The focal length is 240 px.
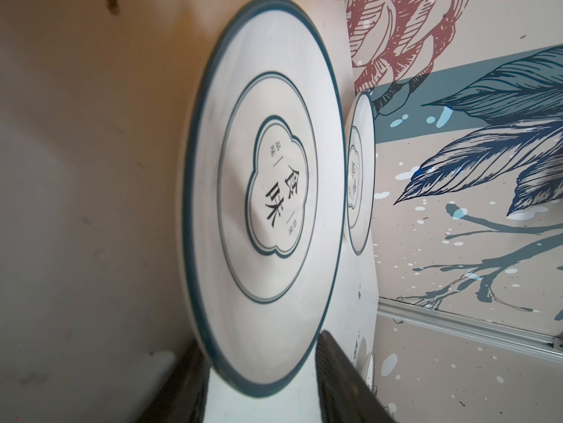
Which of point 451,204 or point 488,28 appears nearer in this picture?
point 488,28

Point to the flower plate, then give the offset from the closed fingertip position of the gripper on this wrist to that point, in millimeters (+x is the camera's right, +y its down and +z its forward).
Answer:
(264, 190), offset (0, -59, 27)

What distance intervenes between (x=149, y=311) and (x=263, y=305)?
0.07 metres

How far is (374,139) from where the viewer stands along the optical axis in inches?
14.95

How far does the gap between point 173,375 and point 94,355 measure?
0.87 inches

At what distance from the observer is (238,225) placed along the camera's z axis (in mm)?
104

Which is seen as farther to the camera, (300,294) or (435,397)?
(435,397)

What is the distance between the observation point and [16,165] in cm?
4.3

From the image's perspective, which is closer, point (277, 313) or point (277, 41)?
point (277, 41)

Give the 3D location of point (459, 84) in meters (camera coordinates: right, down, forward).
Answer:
(0.210, -0.141, 0.300)

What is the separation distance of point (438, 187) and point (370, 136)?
0.551ft

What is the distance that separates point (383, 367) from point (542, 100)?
0.66 m

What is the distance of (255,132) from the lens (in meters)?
0.11

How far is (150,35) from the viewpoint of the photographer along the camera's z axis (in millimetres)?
66

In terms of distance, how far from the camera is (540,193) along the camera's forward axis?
37.8 cm

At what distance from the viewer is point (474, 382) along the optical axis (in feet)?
2.05

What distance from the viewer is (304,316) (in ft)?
0.54

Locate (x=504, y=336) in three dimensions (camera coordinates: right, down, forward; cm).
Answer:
(55.6, 29.3, 65.6)
